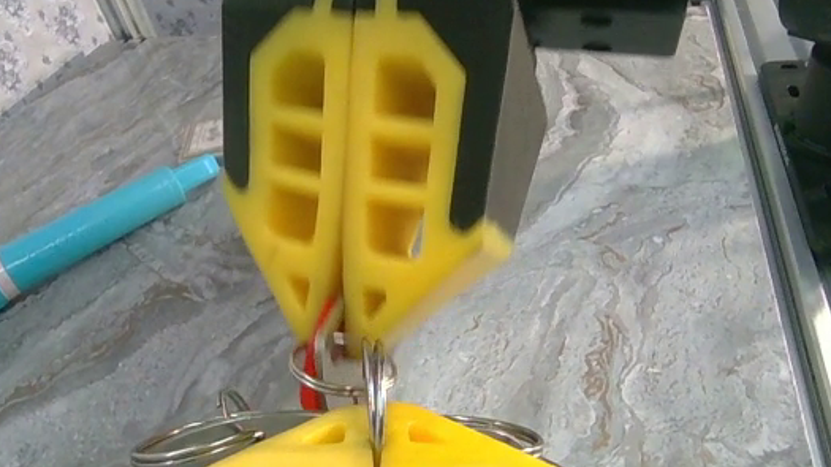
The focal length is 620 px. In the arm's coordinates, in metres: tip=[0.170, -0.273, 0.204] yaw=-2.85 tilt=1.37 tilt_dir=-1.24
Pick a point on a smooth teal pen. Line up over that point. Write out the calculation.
Smooth teal pen: at (40, 255)
Where the gripper would land: (372, 442)
Offset right in the picture ≈ -0.262 m
Offset up in the picture ≈ 0.264 m
Picture right, in the arm's axes = (cos(yaw), sin(yaw)) = (cos(-2.85), sin(-2.85)) = (-0.958, -0.287)
Picture up, in the arm's axes = (-sin(yaw), cos(yaw)) = (0.287, -0.958)
Move = offset right · picture right + offset up · picture up = -0.262 · (-0.958, -0.287) + 0.264 · (0.287, -0.958) = (0.327, -0.178) m
Target = tip + move = (0.170, -0.273) + (0.327, -0.178) = (0.497, -0.451) m
Distance to move = √(0.327² + (-0.178)²) = 0.372 m
Lined up already (within 0.02 m)? 0.372 ≥ 0.02, so no
